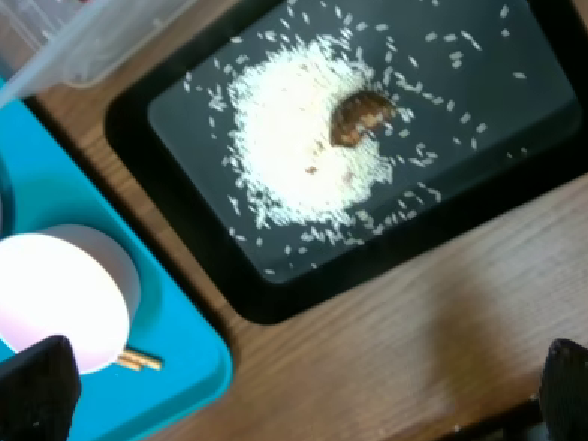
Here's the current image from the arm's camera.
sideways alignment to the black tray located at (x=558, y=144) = right: 16 centimetres
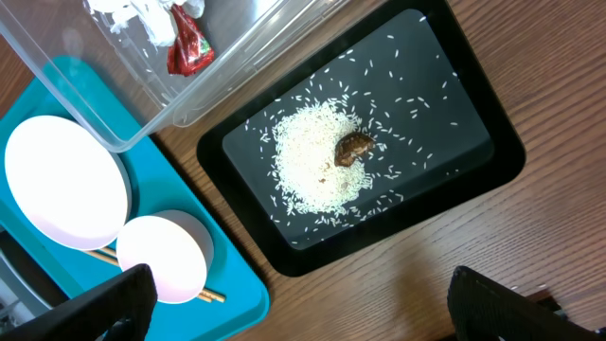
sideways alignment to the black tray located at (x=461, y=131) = right: 16 centimetres
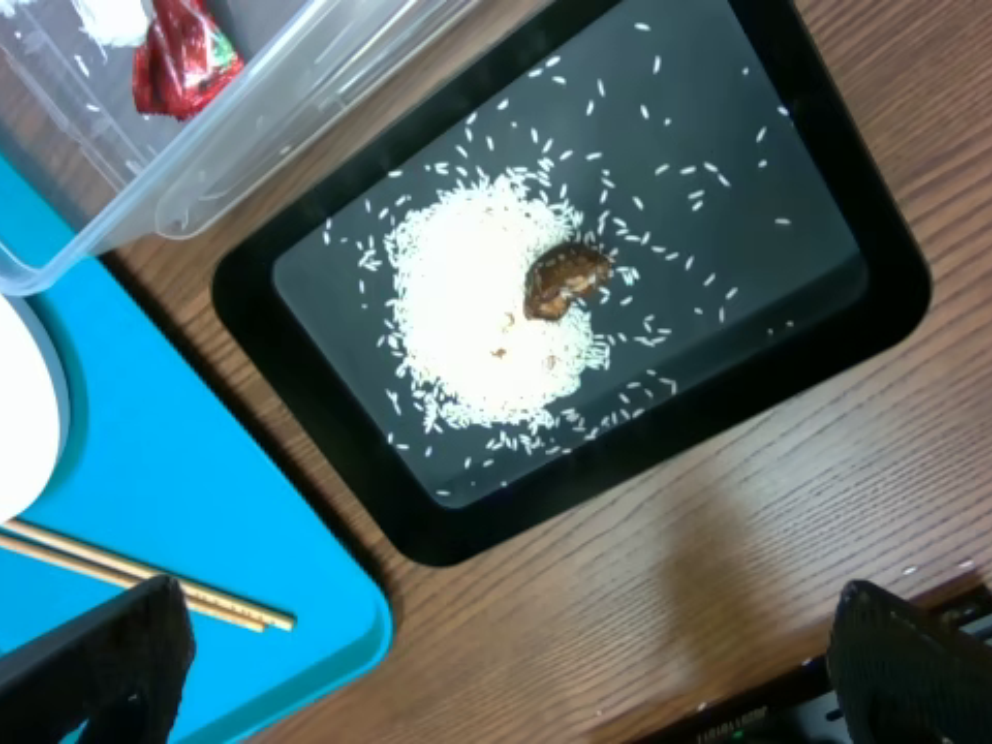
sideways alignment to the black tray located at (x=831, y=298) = right: 15 centimetres
